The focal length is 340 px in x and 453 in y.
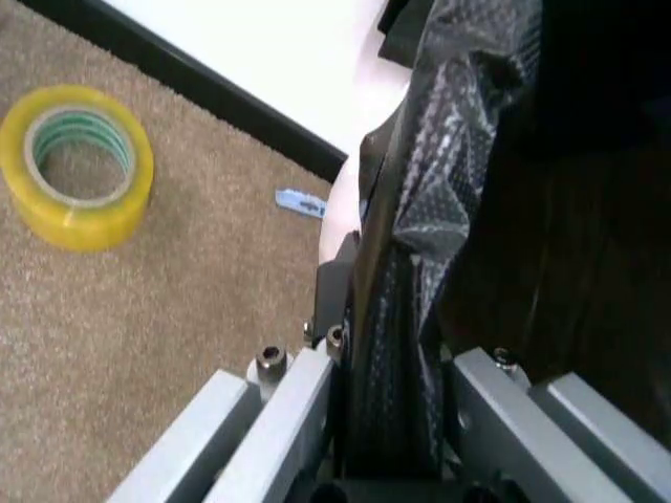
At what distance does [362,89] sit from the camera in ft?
1.424

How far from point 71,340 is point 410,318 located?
36.4cm

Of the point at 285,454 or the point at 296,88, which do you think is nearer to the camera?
the point at 285,454

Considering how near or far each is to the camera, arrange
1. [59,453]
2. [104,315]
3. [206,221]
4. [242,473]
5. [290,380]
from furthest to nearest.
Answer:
[206,221]
[104,315]
[59,453]
[290,380]
[242,473]

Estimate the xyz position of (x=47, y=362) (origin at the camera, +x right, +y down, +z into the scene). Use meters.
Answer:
(-0.259, 0.073, 0.305)

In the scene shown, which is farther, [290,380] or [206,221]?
[206,221]

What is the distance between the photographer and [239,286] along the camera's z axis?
425 millimetres

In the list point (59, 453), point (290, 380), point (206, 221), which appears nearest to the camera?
point (290, 380)

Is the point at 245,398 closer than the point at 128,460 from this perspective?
Yes

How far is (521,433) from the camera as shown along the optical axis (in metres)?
0.065

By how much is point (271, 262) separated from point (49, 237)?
0.234 meters

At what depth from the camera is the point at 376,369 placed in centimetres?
7.7

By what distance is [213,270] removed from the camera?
414 millimetres

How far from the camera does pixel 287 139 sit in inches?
19.57

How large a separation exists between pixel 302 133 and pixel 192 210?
17.2 cm

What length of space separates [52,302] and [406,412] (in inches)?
14.73

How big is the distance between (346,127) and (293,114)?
76mm

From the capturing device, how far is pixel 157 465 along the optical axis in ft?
0.201

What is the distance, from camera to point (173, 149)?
0.430m

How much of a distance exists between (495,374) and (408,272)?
1.11 inches

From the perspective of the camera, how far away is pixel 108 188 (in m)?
0.374

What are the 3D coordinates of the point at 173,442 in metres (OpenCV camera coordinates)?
(-0.031, 0.027, 0.066)

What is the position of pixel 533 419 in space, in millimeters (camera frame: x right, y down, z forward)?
(40, 25, 68)
